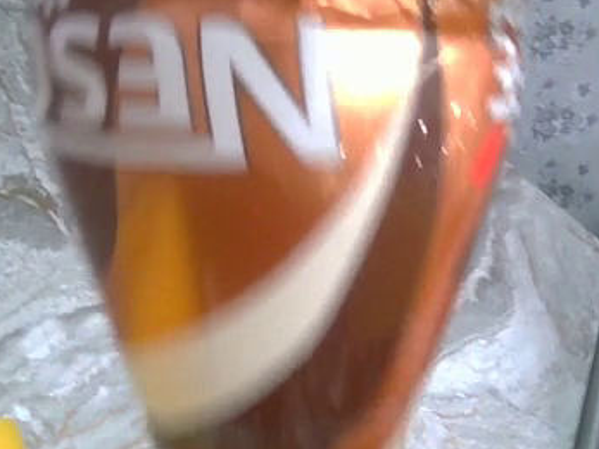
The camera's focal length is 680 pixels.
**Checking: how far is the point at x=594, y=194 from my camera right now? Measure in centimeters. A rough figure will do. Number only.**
69

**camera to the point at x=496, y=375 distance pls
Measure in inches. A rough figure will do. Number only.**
18

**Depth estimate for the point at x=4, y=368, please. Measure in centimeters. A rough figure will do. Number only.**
31

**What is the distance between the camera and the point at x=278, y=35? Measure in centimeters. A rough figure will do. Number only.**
6

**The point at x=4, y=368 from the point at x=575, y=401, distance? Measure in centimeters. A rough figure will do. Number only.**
37

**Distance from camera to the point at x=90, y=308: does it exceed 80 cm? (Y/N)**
N

